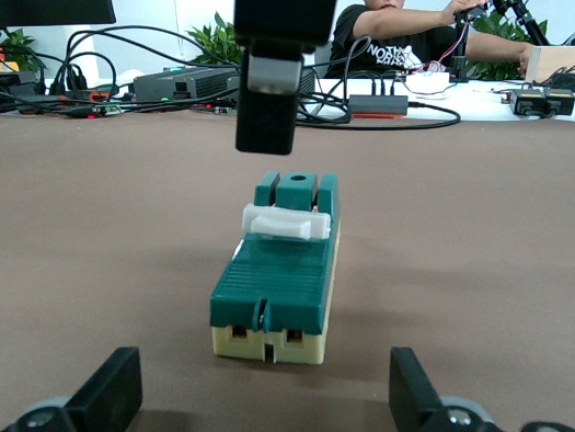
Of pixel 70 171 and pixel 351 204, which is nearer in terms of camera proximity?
pixel 351 204

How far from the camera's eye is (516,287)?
213 mm

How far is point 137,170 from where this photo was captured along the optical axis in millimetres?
420

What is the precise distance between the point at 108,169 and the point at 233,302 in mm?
319

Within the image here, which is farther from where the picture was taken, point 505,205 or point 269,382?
point 505,205

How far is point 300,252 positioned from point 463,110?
67.3cm

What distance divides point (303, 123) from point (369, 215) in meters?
0.32

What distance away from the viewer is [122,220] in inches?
12.13

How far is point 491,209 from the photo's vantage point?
0.31 meters

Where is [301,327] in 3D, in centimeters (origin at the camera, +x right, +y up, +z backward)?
(0.5, -4.1, -15.8)

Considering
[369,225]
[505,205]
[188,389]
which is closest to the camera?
[188,389]

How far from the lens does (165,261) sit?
251mm

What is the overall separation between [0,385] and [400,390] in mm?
148

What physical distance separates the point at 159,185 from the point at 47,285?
6.33 inches

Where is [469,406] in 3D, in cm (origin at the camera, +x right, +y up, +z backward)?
(4.9, -5.2, -11.3)

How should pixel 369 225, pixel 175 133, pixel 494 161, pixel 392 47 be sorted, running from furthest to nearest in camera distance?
1. pixel 392 47
2. pixel 175 133
3. pixel 494 161
4. pixel 369 225

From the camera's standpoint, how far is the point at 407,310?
198 mm

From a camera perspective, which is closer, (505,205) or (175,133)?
(505,205)

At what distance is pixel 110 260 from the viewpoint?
9.95 inches

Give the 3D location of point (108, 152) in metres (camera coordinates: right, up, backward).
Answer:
(-0.202, 0.071, -0.485)

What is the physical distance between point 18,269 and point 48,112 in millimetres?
585

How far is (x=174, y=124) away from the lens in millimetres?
622

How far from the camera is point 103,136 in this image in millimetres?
563
